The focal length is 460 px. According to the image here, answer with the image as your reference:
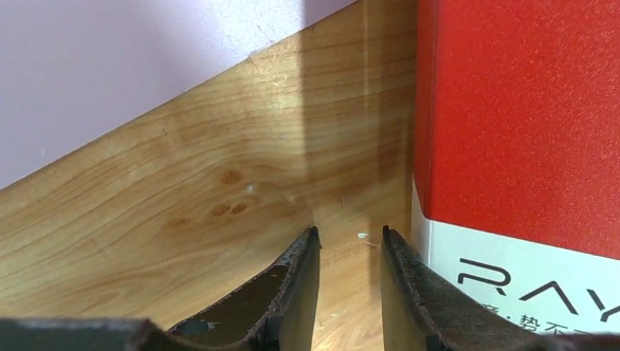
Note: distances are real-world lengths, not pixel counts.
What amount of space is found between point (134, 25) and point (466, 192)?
8.0cm

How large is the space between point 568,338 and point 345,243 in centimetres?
12.8

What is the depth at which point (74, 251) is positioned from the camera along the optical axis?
0.12 metres

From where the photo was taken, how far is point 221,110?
0.370 ft

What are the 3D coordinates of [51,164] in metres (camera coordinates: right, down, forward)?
(-0.055, -0.002, 0.103)

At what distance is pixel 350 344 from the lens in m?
0.20

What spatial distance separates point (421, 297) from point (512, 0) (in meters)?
0.06

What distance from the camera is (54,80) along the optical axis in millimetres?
94

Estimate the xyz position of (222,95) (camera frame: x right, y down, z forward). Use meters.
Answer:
(-0.020, -0.019, 0.111)

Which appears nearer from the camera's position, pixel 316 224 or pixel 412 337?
pixel 412 337

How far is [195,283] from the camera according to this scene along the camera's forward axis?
0.14 meters

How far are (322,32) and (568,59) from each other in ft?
0.18

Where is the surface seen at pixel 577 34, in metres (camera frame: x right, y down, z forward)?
(0.050, -0.026, 0.081)

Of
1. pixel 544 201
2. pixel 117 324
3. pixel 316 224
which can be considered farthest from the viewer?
pixel 316 224

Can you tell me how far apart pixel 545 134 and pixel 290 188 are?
0.07 m

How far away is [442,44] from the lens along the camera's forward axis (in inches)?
3.58

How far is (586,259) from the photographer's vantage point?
99 millimetres

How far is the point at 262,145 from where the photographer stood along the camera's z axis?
0.405ft

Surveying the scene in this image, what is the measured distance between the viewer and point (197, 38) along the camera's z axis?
10.1cm

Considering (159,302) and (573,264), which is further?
(159,302)

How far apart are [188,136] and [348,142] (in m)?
0.05

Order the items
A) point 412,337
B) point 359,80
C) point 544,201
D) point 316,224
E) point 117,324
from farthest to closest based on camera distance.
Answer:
1. point 316,224
2. point 359,80
3. point 544,201
4. point 412,337
5. point 117,324

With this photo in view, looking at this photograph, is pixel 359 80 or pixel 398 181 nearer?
pixel 359 80
